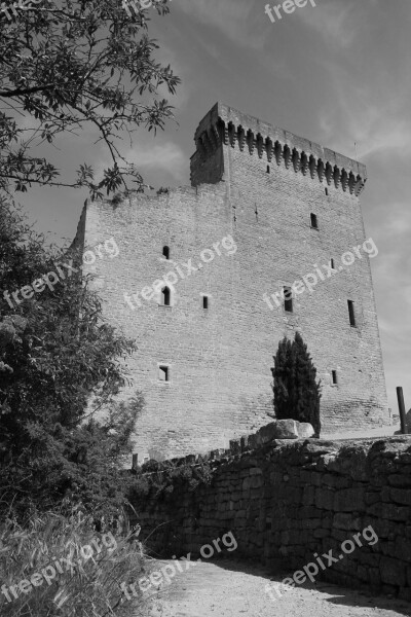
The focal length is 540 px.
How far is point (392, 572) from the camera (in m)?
4.875
